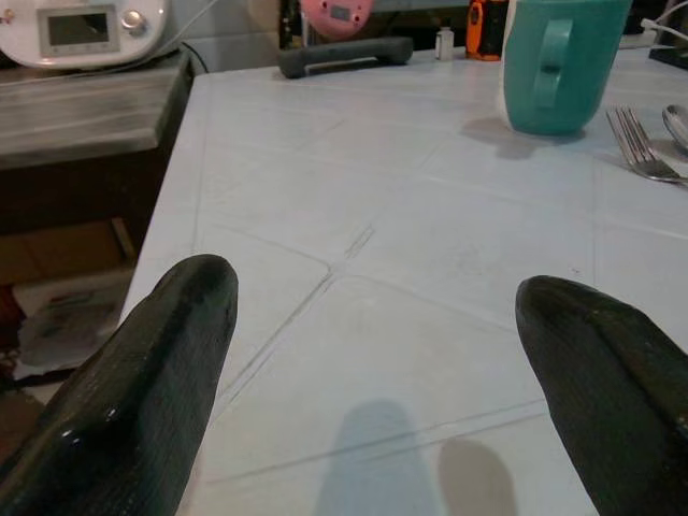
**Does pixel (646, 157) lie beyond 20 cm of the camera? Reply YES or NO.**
YES

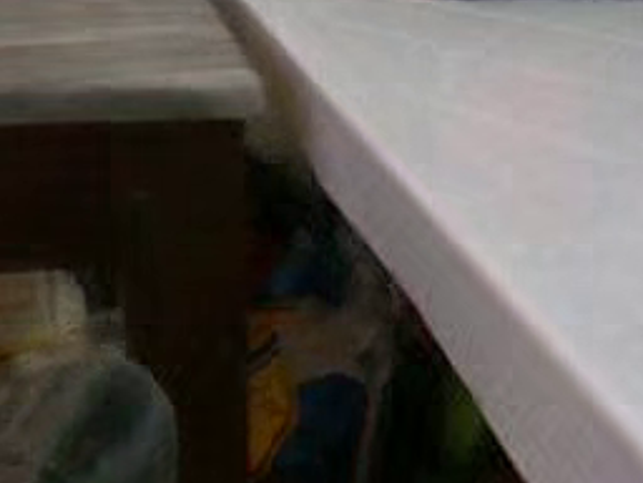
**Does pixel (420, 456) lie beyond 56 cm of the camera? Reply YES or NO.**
YES

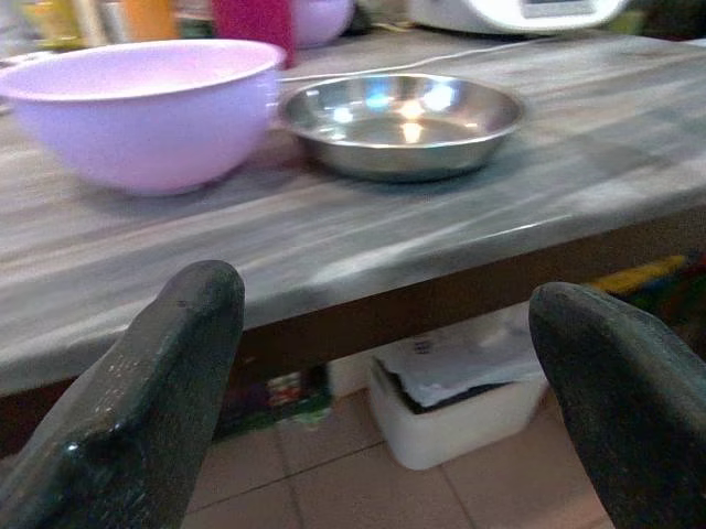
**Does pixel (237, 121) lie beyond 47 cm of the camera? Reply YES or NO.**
NO

